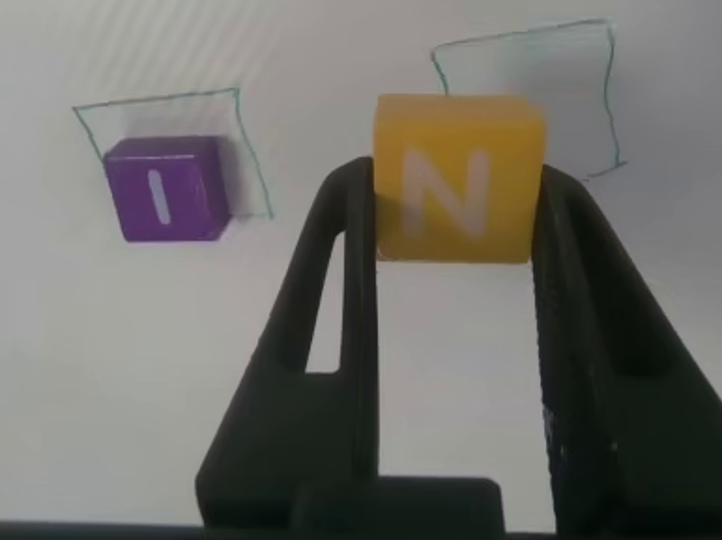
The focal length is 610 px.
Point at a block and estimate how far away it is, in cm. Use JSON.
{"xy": [459, 144], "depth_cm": 10.9}
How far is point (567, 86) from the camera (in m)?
0.176
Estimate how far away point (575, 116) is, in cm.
18.0
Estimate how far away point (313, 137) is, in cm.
18.6
